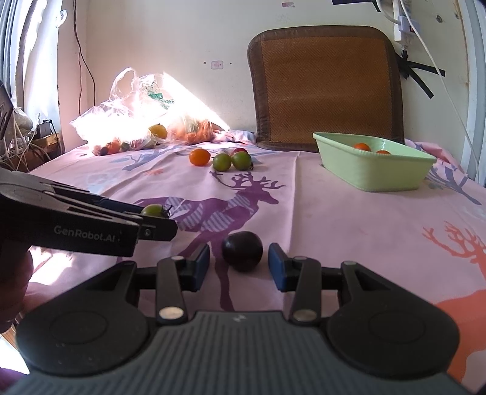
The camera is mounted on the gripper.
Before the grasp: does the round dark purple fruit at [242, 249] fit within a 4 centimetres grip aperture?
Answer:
yes
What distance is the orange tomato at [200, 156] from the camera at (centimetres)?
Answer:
36.0 centimetres
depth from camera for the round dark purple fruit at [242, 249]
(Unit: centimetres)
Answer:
13.8 centimetres
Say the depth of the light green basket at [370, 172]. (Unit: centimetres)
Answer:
24.1 centimetres
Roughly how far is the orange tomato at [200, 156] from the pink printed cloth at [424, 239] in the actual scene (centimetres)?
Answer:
33.0 centimetres
